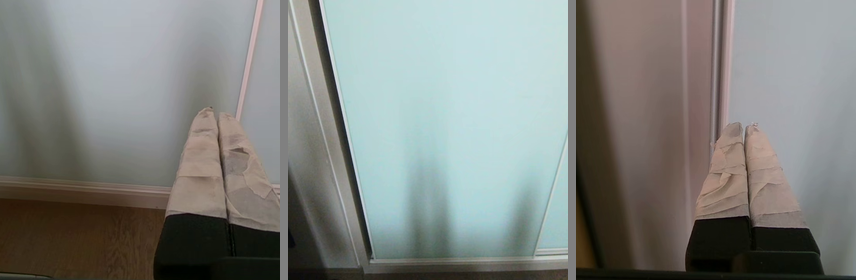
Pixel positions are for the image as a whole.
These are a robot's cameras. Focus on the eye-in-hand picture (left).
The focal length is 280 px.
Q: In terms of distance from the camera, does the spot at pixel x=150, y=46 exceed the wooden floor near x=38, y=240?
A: No.
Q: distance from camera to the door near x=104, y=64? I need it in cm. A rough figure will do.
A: Around 67 cm.
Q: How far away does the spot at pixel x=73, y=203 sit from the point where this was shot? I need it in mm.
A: Around 959 mm.
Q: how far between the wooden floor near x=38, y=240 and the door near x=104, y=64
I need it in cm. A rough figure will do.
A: Around 54 cm.
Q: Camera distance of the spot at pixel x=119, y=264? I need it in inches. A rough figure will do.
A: Around 31 in.
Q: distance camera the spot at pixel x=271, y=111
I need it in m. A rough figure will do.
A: Around 0.65 m.
